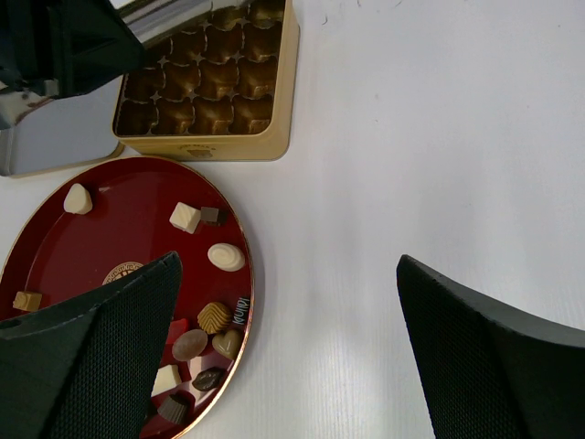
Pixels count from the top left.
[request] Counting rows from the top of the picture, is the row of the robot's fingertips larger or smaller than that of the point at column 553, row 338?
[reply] smaller
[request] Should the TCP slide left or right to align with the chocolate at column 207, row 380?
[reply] left
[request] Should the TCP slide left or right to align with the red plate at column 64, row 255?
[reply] left
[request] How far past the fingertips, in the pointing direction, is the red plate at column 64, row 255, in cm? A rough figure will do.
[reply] 15 cm
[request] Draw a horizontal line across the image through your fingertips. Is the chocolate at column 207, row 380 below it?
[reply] yes
